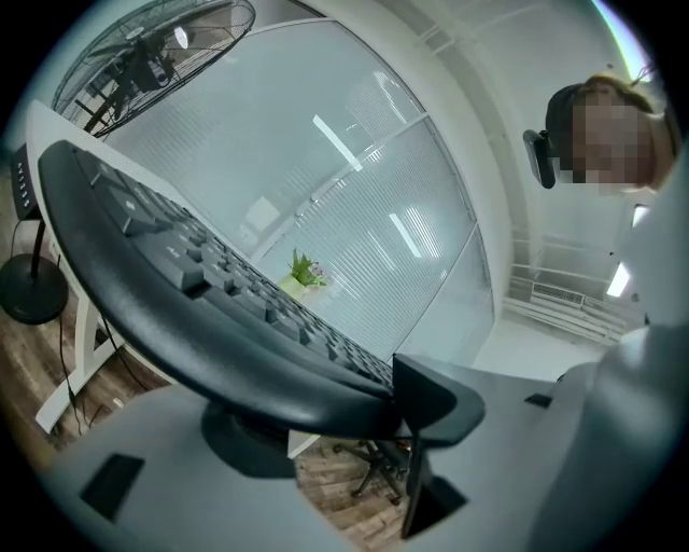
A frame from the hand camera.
Can the camera see the small plant right now?
Yes.

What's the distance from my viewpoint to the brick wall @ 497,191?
No brick wall visible.

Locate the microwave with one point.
Can't see any microwave.

From where this photo was taken, how far away is the point at 432,313?
118.1 centimetres.

Where along the depth axis is the point at 443,319, counting from the camera?
128.1 centimetres.

